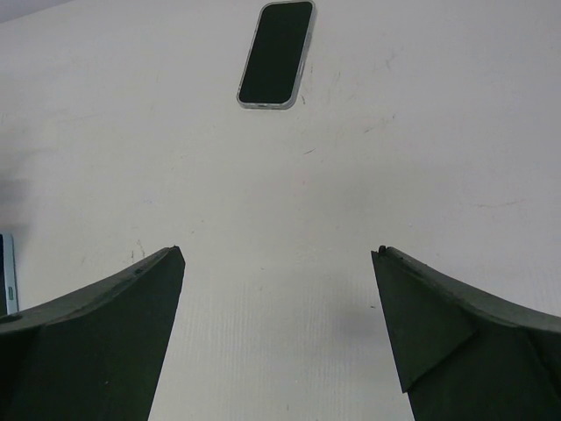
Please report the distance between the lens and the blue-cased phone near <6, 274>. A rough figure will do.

47 cm

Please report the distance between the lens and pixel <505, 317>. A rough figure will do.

7 cm

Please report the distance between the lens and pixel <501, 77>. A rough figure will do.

33 cm

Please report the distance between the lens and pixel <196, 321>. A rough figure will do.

36 cm

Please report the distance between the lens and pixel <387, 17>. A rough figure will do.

40 cm

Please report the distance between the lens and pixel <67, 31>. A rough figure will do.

60 cm

